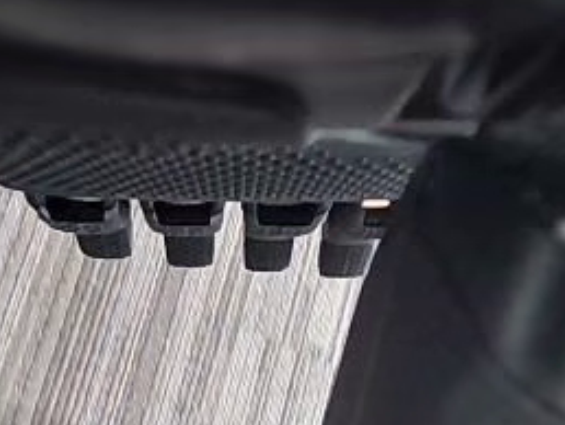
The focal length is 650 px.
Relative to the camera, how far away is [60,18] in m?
0.044

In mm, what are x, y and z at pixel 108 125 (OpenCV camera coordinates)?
(-13, -6, 50)

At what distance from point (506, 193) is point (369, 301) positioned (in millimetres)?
14

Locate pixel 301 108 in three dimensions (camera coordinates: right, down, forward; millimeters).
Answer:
(1, -7, 47)

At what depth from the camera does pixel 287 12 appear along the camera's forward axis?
0.044 metres

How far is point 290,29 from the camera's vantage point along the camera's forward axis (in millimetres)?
44

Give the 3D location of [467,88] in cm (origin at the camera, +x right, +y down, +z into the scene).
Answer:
(1.2, -0.8, 4.7)

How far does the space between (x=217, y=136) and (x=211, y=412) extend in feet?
2.121

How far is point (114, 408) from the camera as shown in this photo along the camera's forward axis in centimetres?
60.4

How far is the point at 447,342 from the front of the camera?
0.047 metres

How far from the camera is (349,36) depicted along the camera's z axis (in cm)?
4.4

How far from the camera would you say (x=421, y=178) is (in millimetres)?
51

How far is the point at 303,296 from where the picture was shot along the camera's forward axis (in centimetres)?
75.0

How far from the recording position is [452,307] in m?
0.047

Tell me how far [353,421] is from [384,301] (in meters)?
0.010
